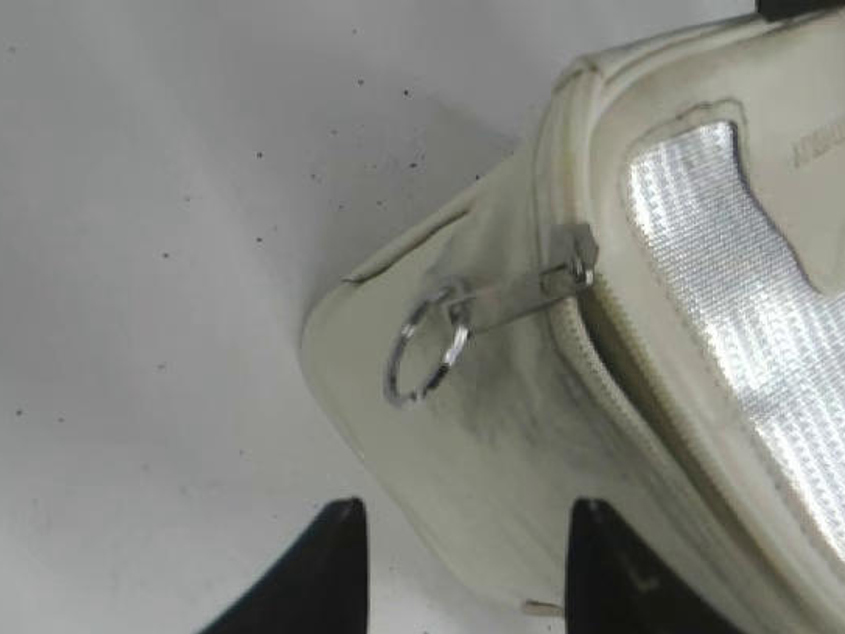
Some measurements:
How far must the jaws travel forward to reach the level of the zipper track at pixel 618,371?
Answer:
3.3 cm
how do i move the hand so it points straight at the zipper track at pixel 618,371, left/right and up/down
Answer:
right 2.8 cm, up 2.1 cm
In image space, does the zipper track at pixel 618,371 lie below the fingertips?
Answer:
no
